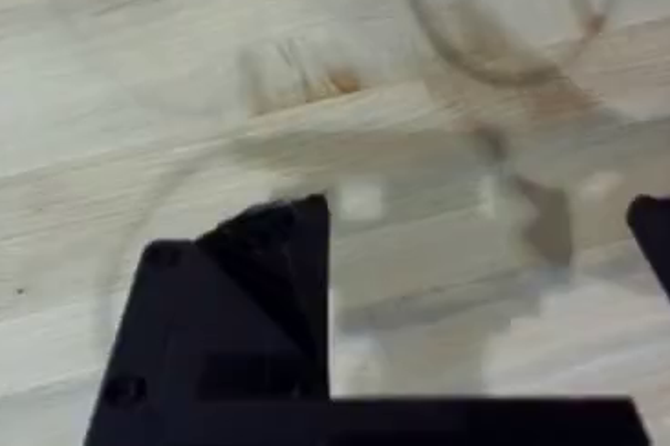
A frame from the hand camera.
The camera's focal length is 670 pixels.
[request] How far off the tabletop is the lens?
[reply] Roughly 44.0 cm
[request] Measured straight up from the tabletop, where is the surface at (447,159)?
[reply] Roughly 0.0 cm
